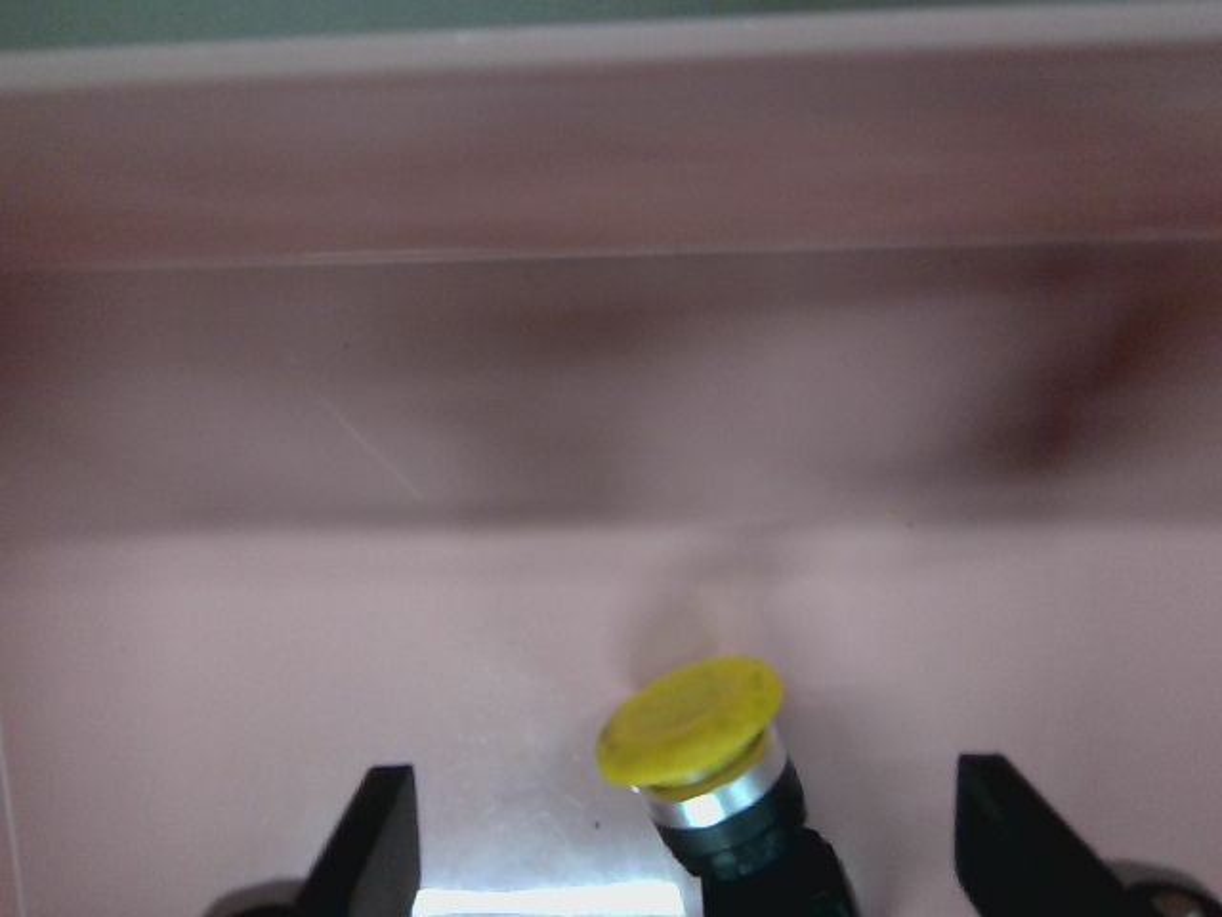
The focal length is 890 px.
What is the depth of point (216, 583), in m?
0.20
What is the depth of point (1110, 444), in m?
0.18
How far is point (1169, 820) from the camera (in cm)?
18.7
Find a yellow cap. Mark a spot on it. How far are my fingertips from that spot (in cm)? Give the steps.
Where the fingertips would meet: pixel (680, 780), depth ≈ 16.0 cm
Yellow cap: pixel (690, 725), depth ≈ 16.0 cm
Forward = object depth - fingertip depth = 16.0 - 16.0 = 0.0 cm
Right of the fingertips ≈ 0.2 cm
Down from the fingertips ≈ -1.0 cm
Straight-line distance = sqrt(forward^2 + right^2 + down^2) = sqrt(0.0^2 + 0.2^2 + (-1.0)^2) = 1.0 cm
